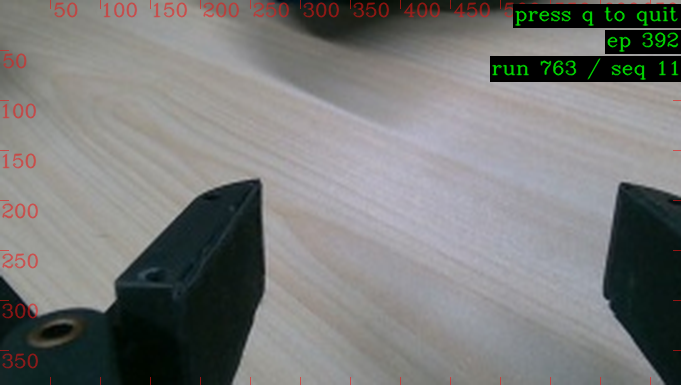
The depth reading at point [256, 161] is 18 cm.
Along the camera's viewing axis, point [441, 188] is 15 cm out.
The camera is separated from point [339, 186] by 17 cm.
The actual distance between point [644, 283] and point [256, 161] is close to 13 cm.
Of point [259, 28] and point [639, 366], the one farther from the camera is point [259, 28].
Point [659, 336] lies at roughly 7 cm from the camera.
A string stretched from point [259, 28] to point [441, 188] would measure 12 cm.
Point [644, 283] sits 8 cm from the camera.
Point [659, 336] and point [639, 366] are 4 cm apart.
